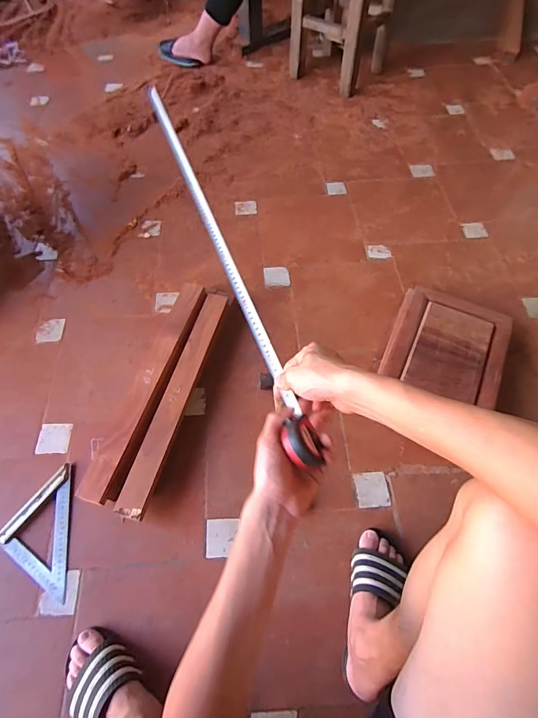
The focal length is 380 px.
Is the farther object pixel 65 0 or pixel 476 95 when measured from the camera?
pixel 65 0

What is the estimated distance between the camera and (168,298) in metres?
1.034

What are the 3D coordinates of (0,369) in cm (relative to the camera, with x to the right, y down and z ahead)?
(-63.8, 2.6, 88.8)

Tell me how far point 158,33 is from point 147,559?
7.423 ft

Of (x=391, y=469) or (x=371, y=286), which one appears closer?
(x=391, y=469)

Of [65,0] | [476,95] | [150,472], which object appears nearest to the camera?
[150,472]

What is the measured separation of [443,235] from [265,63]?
120.6cm

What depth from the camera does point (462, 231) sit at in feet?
3.946

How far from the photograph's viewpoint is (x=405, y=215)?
1.220 m

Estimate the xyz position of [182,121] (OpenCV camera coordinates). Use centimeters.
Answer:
(-32.9, -88.7, 149.8)

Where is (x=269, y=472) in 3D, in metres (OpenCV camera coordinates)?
(0.000, 0.127, 0.419)

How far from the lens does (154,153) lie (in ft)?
4.644

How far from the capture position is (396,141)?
145.1cm

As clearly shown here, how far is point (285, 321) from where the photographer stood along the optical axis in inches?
39.43

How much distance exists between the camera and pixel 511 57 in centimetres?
164.8

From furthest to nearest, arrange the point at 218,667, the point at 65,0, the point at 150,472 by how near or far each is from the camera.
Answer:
the point at 65,0
the point at 150,472
the point at 218,667

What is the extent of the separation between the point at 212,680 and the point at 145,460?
1.417 feet

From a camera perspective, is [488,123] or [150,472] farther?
[488,123]

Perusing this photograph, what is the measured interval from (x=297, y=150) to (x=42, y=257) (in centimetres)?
91.6

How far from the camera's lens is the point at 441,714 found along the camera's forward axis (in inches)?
13.16

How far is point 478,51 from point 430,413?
2.054 metres

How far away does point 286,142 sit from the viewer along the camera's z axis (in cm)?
143.1

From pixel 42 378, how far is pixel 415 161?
1.372 m
